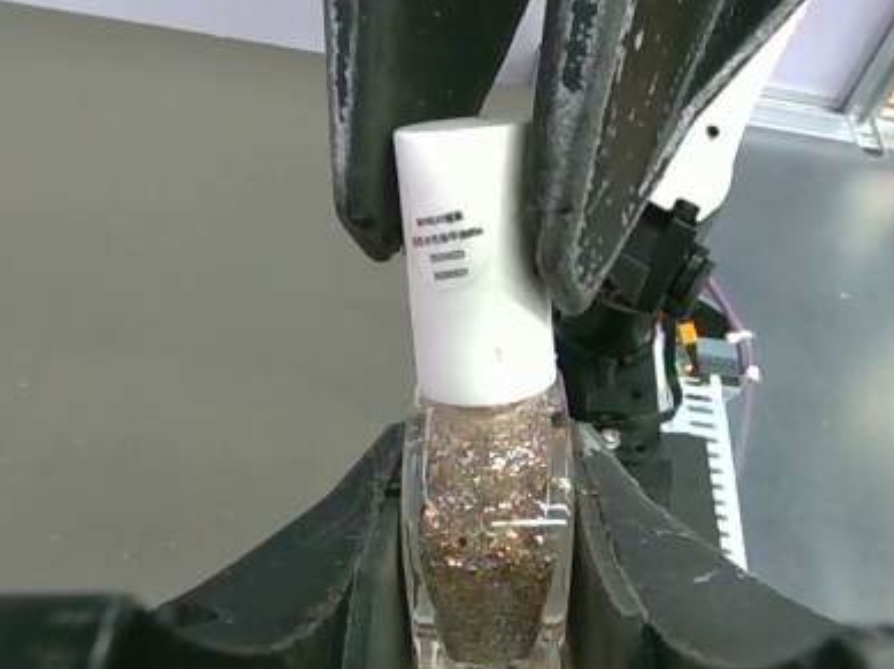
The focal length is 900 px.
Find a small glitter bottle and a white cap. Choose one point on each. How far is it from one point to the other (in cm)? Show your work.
Small glitter bottle: pixel (486, 460), depth ≈ 10.4 cm
White cap: pixel (476, 293), depth ≈ 9.7 cm
Gap across the image ≈ 1.9 cm
Depth gap = 10.4 − 9.7 = 0.7 cm
Total distance = √(gap across the image² + depth gap²) = √(1.9² + 0.7²) = 2.0 cm
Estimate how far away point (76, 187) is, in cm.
62.1
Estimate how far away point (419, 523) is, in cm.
10.5
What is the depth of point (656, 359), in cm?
59.4
